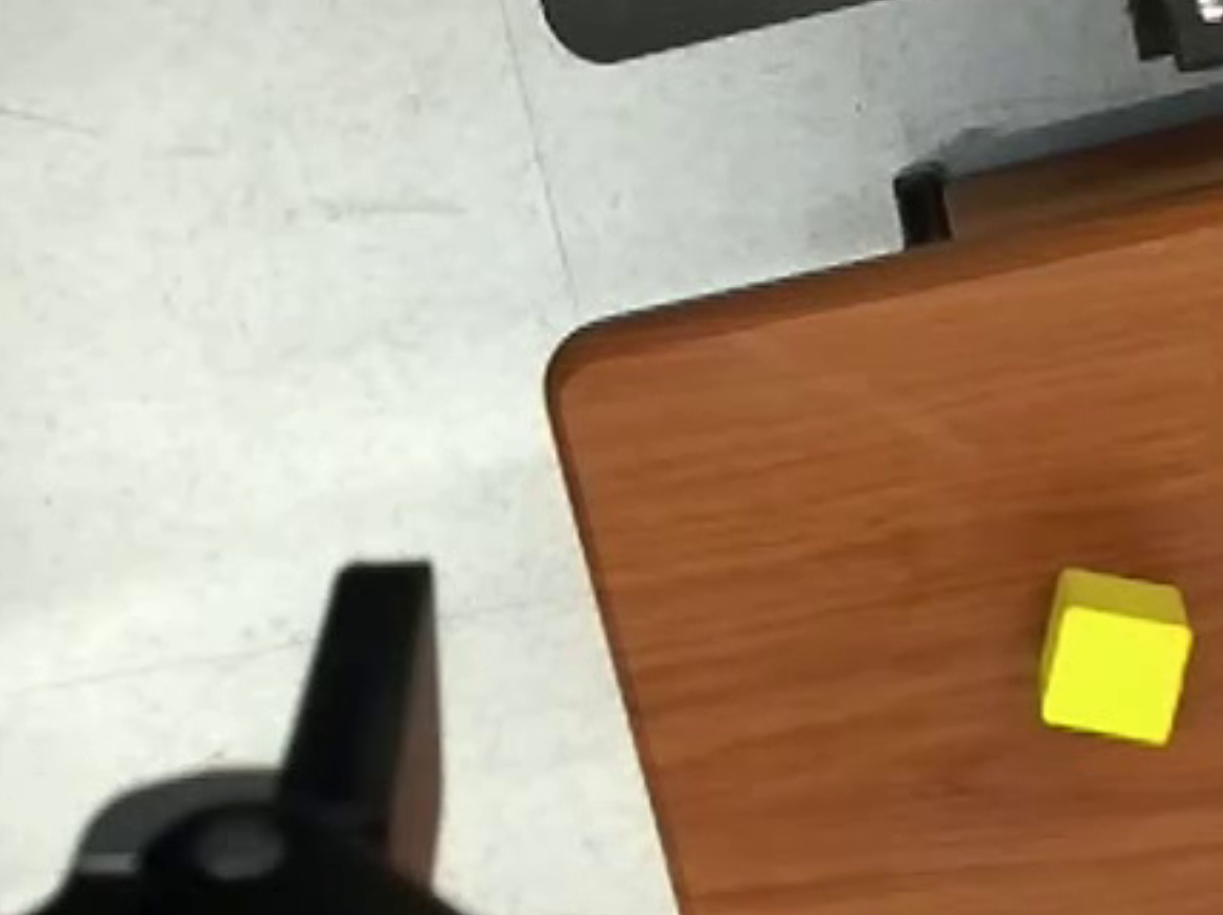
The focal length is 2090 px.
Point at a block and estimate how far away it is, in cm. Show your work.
Pixel: (1124, 628)
Edge pixels: (1099, 735), (1130, 578)
Span in pixels = √((1130 − 1099)² + (735 − 578)²) = 160 px
Actual span ≈ 3.8 cm
Depth = focal length × actual span ÷ span in pixels = 2090 × 3.8 ÷ 160 = 49.6 cm
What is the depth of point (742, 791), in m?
0.55
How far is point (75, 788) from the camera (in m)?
1.56
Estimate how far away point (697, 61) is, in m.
1.34
